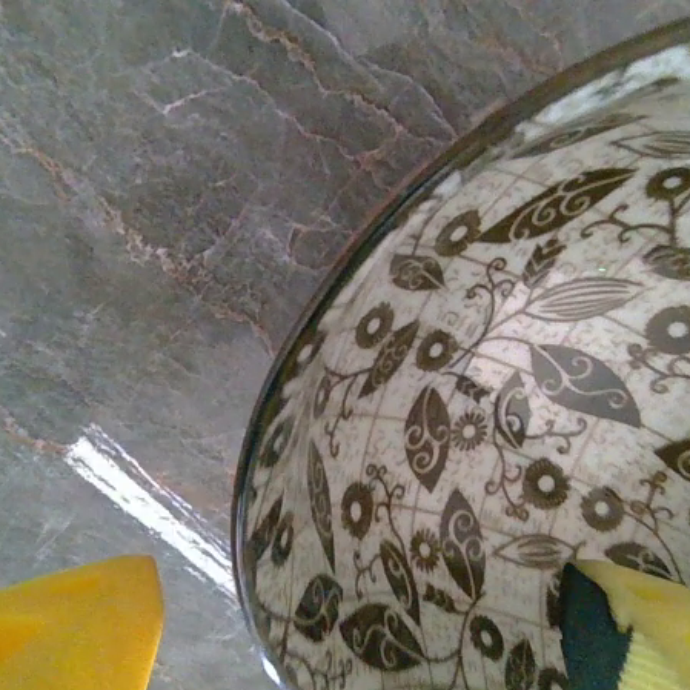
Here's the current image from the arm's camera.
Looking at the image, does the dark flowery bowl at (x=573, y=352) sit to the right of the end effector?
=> Yep.
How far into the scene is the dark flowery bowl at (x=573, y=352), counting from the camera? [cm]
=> The dark flowery bowl at (x=573, y=352) has a depth from the camera of 11.9 cm.
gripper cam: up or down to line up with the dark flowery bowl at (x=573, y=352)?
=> Seen from the hand camera, aiming at the dark flowery bowl at (x=573, y=352) calls for a shift up.
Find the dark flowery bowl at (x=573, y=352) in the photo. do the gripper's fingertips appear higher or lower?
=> In the photo, the gripper's fingertips appear lower than the dark flowery bowl at (x=573, y=352).
